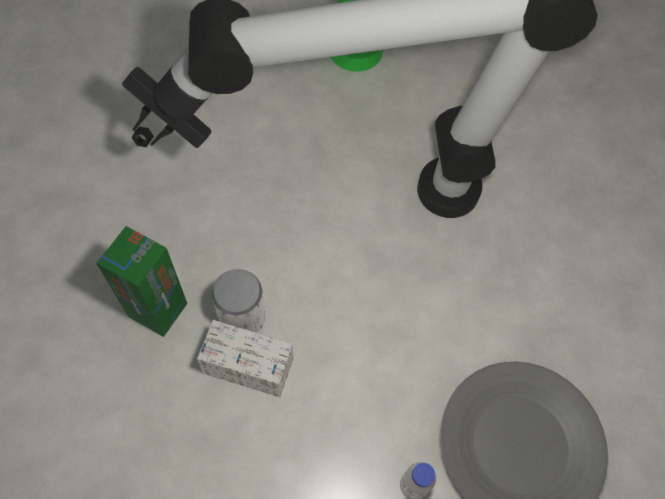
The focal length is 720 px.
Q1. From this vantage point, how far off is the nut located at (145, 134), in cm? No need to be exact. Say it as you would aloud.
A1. One hundred four centimetres

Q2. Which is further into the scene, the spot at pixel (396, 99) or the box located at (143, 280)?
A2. The spot at pixel (396, 99)

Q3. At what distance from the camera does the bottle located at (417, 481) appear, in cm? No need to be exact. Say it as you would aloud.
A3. Ninety-five centimetres

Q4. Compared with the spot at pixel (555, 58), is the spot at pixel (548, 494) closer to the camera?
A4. Yes

